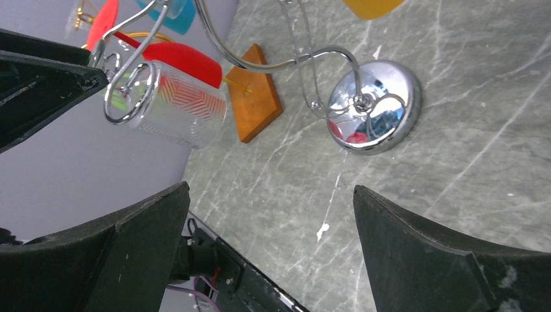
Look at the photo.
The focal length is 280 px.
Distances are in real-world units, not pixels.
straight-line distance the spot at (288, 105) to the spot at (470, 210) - 357 millimeters
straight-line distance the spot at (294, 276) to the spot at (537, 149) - 365 millimeters
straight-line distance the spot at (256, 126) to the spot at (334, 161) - 203 millimeters
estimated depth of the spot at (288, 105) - 566 millimeters
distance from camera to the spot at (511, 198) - 295 millimeters
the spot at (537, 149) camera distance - 289 millimeters
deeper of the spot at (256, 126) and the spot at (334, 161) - the spot at (256, 126)
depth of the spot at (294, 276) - 466 millimeters
